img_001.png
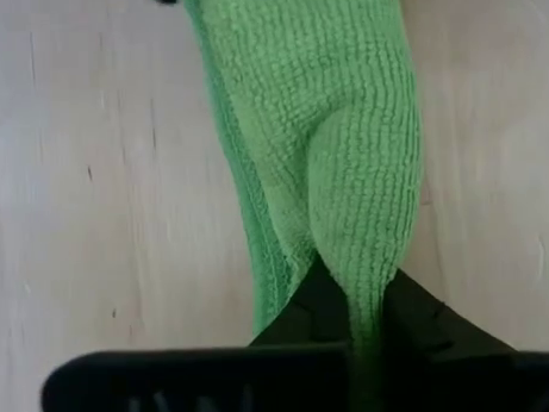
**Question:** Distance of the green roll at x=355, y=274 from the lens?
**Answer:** Approximately 0.088 m.

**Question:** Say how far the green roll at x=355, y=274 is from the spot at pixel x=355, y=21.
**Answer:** Approximately 0.062 m.

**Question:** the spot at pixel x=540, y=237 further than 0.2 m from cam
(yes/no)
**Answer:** No.

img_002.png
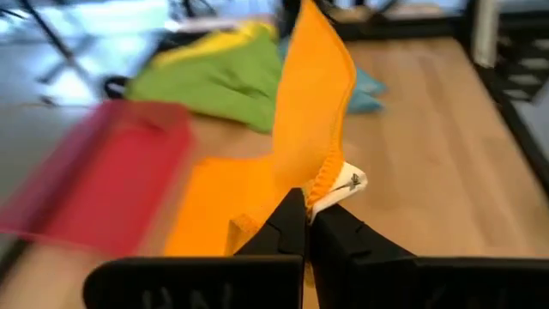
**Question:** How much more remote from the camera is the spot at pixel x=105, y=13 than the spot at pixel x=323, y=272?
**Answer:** Approximately 3.116 m.

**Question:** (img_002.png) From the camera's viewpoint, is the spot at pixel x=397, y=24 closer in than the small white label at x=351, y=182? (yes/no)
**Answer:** No.

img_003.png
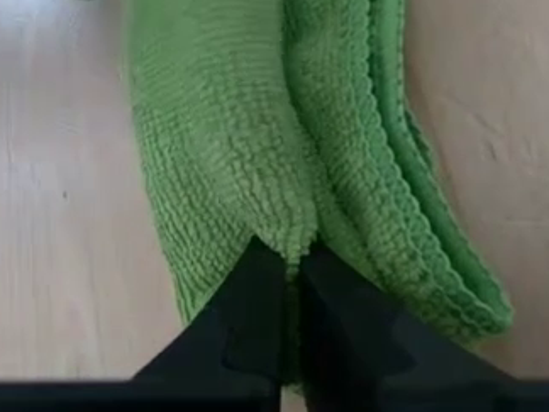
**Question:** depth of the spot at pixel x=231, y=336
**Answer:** Approximately 0.066 m.

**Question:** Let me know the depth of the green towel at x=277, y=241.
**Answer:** Approximately 0.099 m.

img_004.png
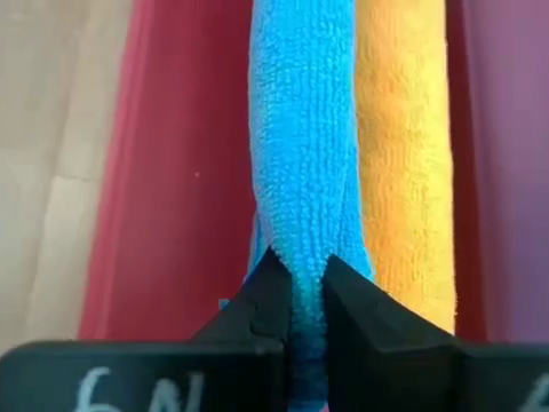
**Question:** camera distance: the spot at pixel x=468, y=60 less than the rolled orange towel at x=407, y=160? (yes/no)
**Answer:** No.

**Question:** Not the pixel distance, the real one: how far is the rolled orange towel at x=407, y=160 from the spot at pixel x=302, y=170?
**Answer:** Approximately 0.058 m.

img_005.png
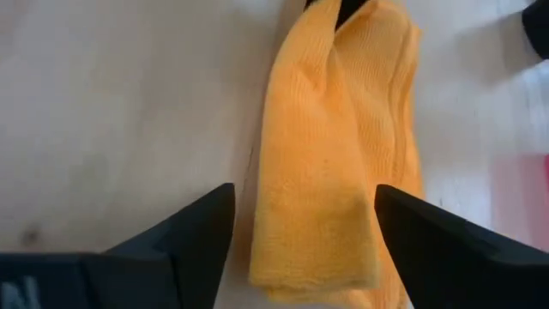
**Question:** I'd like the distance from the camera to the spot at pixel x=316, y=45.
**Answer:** Approximately 0.132 m.

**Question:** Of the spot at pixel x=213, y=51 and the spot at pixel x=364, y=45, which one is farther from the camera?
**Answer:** The spot at pixel x=364, y=45.

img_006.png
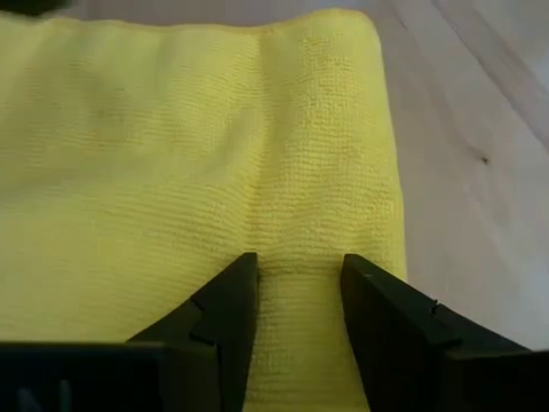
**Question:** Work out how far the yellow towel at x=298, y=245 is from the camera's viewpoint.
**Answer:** Approximately 0.110 m.

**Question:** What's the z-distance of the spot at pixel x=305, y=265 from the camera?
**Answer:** Approximately 0.108 m.

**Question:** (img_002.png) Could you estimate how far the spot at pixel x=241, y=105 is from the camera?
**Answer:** Approximately 0.520 m.

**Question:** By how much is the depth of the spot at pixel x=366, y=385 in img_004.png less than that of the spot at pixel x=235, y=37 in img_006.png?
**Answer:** 0.104 m.

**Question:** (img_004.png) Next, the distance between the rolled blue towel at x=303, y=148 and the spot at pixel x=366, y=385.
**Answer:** Approximately 0.056 m.

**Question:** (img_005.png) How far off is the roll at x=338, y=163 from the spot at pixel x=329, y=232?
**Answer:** Approximately 0.029 m.

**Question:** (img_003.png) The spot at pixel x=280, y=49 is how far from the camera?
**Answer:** Approximately 0.115 m.

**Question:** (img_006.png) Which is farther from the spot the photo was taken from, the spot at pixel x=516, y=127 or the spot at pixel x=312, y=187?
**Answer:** The spot at pixel x=516, y=127.

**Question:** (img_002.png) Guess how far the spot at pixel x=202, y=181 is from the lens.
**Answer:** Approximately 0.445 m.

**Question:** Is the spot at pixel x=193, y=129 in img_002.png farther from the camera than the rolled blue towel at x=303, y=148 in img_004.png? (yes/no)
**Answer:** Yes.

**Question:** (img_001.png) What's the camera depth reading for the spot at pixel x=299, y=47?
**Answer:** Approximately 0.098 m.

